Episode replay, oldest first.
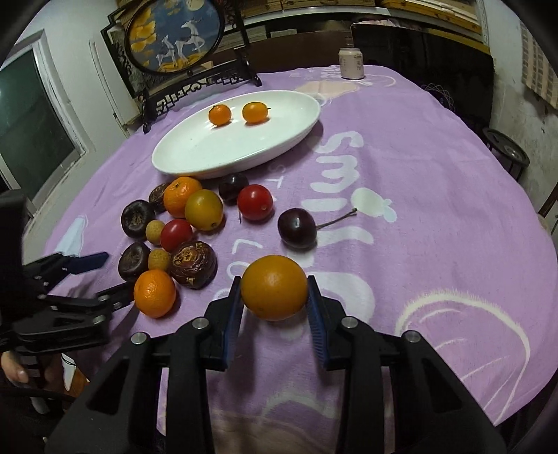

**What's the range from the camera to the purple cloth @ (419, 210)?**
15.4 cm

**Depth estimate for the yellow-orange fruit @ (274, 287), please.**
9.7 cm

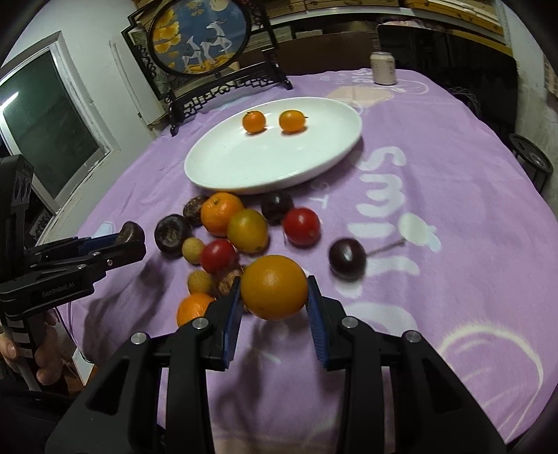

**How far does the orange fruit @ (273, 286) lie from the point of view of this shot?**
9.7 cm

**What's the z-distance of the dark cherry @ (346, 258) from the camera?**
13.8 cm

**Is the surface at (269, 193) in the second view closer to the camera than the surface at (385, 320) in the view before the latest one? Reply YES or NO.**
NO

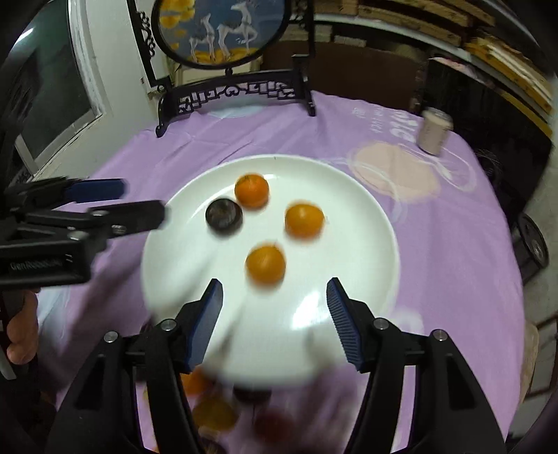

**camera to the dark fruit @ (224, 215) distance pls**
22.5 cm

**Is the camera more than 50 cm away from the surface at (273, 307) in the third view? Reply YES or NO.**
NO

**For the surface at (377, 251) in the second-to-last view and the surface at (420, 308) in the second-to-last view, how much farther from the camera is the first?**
4.1 cm

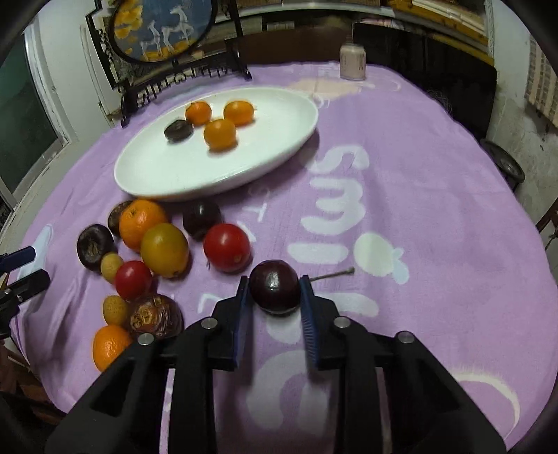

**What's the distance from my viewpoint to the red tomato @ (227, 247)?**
12.5 cm

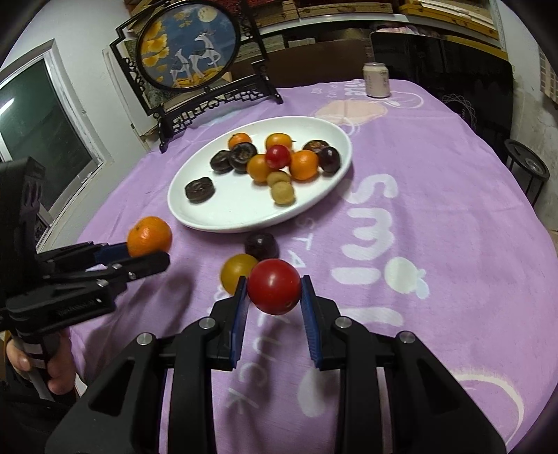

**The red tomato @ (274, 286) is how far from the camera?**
10.5 cm

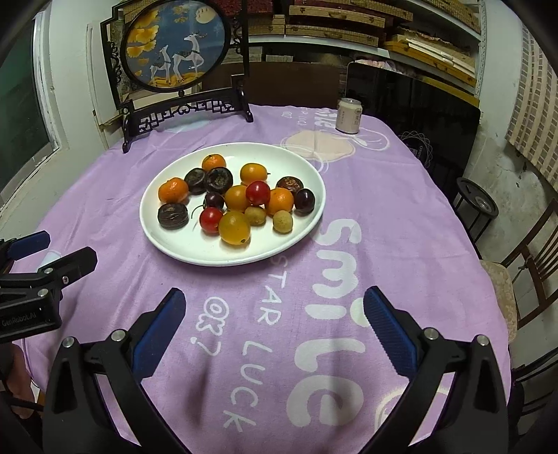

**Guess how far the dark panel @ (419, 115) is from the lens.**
93.3 cm

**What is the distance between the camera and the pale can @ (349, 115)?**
47.1 cm

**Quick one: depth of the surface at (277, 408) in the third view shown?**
13.2 cm

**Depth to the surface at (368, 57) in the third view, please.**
72.2 cm

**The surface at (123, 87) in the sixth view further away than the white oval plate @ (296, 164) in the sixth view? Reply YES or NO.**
YES

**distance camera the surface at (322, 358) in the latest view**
16.3 cm

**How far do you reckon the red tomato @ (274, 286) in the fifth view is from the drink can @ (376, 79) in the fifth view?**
52.8 cm

